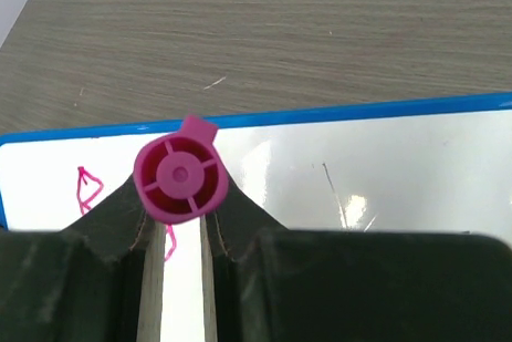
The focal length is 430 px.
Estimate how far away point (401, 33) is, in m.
0.33
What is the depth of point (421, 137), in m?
0.17
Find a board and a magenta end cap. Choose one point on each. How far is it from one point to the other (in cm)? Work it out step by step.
Board: at (451, 165), depth: about 16.3 cm
Magenta end cap: at (181, 182), depth: about 8.3 cm
Difference across the image: about 10.1 cm
Depth difference = 16.3 - 8.3 = 8.0 cm
Distance = sqrt(difference across the image^2 + depth difference^2) = sqrt(10.1^2 + 8.0^2) = 12.9 cm
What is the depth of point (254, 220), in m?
0.09
